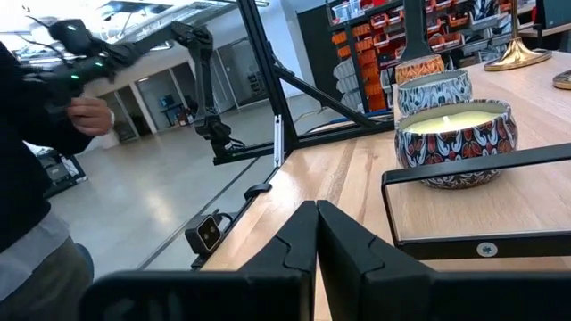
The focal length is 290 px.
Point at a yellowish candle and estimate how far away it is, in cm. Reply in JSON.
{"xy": [465, 119], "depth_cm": 16.2}
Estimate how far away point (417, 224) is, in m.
0.142
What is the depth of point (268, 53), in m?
0.753
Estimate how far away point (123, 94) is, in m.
5.627
